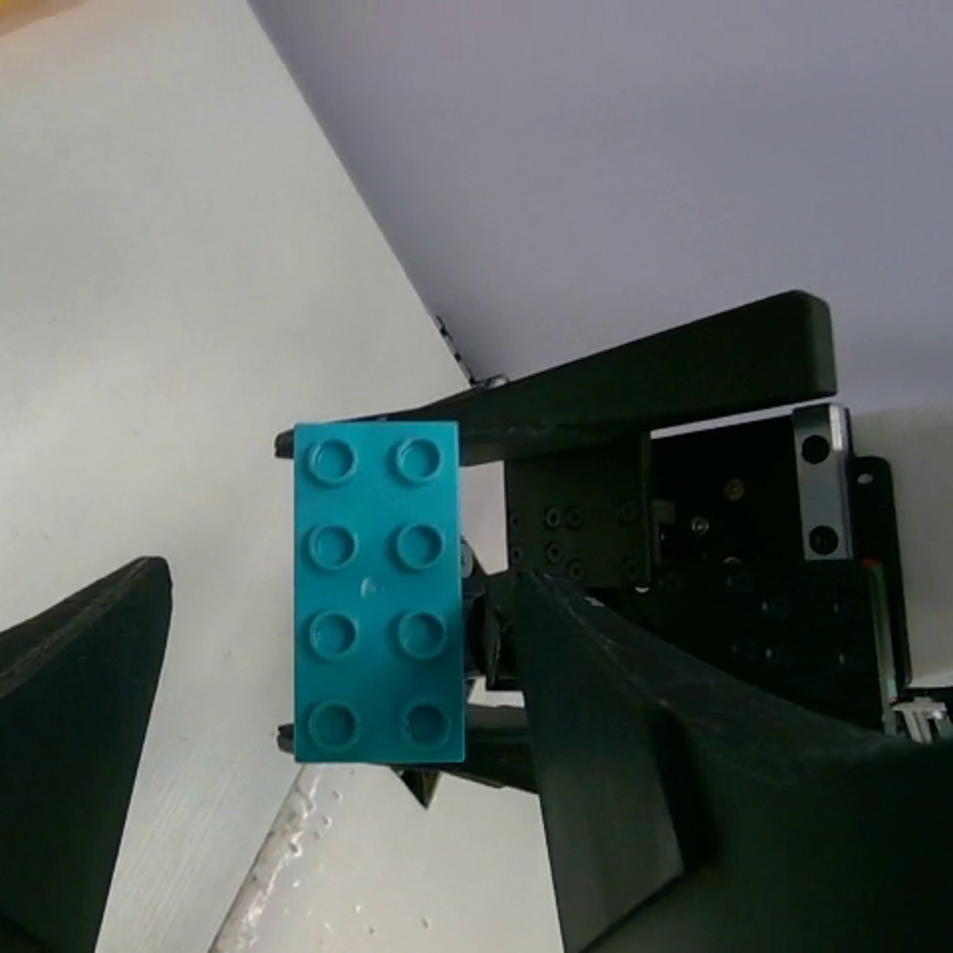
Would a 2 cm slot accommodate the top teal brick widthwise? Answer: No
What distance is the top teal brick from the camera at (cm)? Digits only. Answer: 15.1
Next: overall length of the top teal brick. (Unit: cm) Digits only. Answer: 6.6
